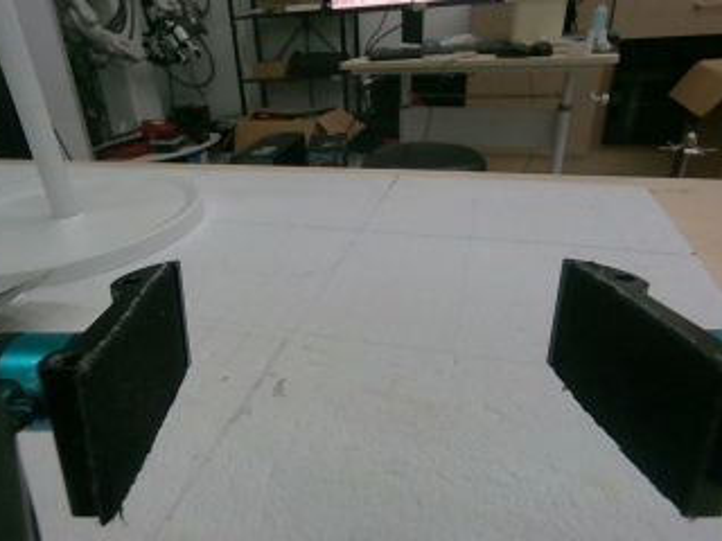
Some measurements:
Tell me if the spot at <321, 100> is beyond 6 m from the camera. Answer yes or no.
no

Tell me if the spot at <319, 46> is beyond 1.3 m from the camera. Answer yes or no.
yes

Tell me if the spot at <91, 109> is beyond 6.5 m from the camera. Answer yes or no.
no

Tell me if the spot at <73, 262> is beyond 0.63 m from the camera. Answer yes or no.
no

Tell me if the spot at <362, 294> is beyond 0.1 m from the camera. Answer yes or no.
yes

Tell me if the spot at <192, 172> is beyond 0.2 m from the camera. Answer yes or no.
yes

